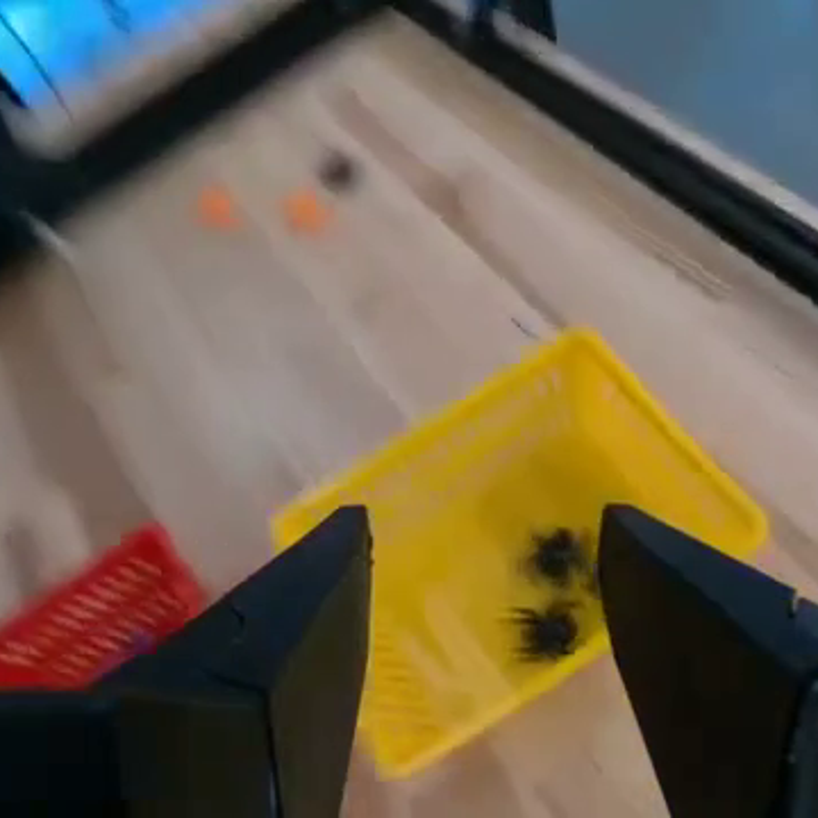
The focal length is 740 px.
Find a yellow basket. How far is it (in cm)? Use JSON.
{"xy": [478, 546], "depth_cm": 32.3}
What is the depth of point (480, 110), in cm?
48.1
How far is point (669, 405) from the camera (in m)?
0.336
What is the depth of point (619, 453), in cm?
32.3
